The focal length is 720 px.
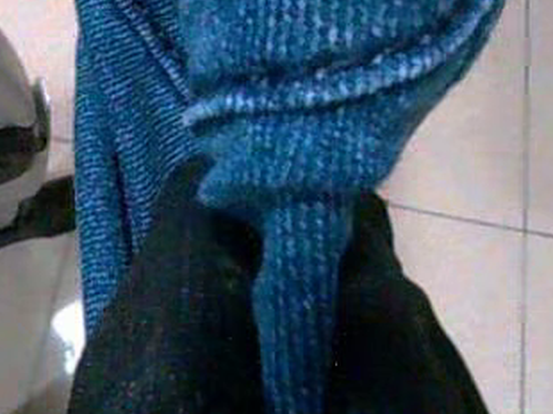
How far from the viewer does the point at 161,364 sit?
0.189ft

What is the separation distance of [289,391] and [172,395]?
12mm

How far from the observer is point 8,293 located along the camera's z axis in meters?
0.795

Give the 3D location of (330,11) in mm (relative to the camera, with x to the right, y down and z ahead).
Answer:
(4, -16, 60)

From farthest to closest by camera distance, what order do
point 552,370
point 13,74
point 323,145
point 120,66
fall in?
point 552,370
point 13,74
point 120,66
point 323,145

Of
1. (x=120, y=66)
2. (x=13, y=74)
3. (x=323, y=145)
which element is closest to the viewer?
(x=323, y=145)

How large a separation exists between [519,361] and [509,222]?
0.163 m

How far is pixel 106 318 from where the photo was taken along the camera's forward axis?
2.60 inches

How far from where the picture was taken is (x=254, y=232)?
2.63 inches

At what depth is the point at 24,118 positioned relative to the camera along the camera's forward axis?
54.6 centimetres

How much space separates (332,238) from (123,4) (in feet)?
0.182

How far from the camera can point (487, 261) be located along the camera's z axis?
0.924m

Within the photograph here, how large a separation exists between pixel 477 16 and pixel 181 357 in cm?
4.0

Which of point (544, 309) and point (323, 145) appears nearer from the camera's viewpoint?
point (323, 145)

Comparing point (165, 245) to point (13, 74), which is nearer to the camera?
point (165, 245)

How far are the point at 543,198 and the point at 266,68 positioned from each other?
3.138 ft

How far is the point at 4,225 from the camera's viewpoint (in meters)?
0.760

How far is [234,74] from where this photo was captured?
63mm

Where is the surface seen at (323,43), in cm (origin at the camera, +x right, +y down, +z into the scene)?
(0.4, -1.4, 6.0)

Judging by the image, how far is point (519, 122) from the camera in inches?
38.58

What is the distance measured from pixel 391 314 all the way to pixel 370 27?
2.4cm

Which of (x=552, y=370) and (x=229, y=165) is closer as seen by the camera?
(x=229, y=165)

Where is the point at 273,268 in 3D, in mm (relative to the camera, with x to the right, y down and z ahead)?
(0, 5, 63)
